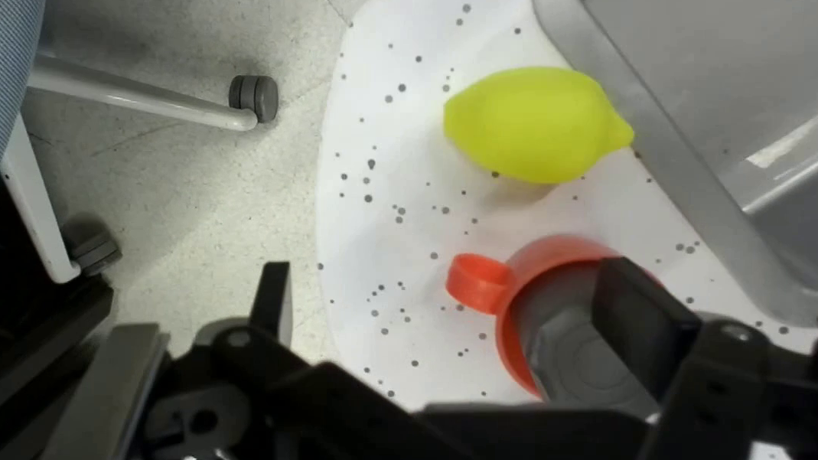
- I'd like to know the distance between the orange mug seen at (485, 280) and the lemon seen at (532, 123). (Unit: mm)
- roughly 55 mm
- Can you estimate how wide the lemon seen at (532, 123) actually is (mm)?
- roughly 44 mm
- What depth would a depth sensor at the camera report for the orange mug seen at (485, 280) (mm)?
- roughly 193 mm
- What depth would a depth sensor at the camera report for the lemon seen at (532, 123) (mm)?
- roughly 177 mm
